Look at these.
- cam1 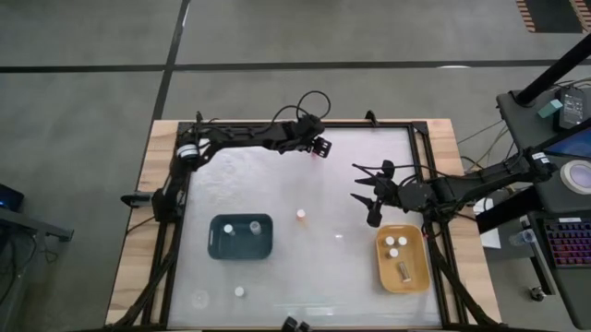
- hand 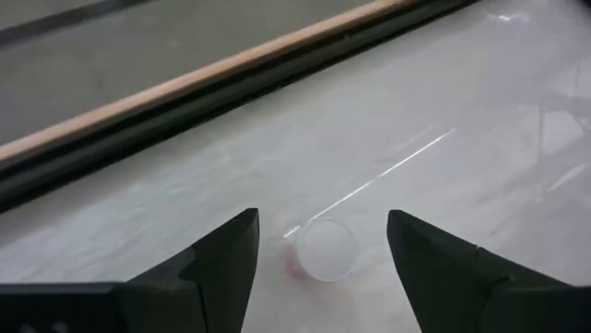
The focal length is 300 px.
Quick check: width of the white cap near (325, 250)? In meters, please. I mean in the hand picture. 0.038
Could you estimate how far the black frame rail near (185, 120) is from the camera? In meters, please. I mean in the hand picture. 0.201
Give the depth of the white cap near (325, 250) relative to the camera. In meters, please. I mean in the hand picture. 0.184
